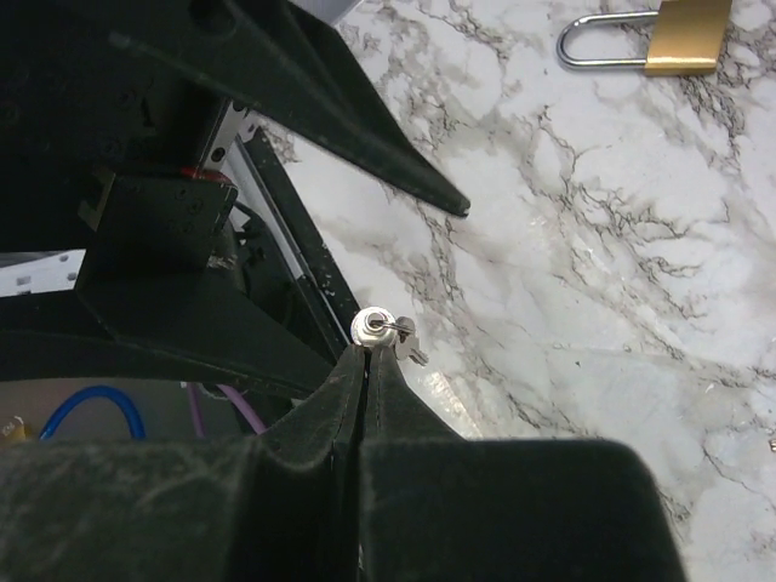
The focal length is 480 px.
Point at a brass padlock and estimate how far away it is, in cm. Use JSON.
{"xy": [688, 35], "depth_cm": 33.2}
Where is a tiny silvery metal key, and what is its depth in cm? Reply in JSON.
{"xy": [408, 334], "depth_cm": 16.3}
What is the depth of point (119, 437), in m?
0.490
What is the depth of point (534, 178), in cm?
37.2
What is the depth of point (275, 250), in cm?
46.3
